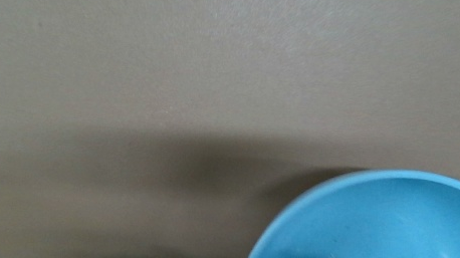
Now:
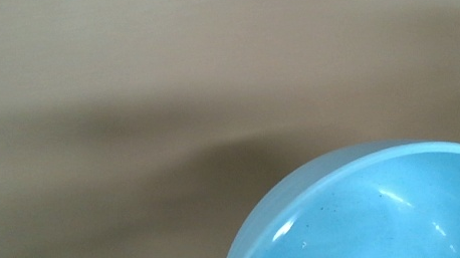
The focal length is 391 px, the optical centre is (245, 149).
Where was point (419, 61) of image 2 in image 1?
out of view
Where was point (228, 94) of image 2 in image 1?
out of view
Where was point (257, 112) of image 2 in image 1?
out of view
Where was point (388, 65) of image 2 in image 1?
out of view
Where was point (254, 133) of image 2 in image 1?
out of view
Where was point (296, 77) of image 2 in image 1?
out of view
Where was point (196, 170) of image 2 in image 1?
out of view
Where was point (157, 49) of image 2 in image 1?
out of view
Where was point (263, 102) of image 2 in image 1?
out of view
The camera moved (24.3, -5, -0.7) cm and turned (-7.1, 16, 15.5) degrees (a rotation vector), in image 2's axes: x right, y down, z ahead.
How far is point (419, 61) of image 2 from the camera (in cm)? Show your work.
Match in image 1: out of view, so can't triangulate
Depth by eye ≈ 32.6 cm
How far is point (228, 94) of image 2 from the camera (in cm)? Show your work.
Match in image 1: out of view, so can't triangulate
Depth by eye ≈ 28.3 cm
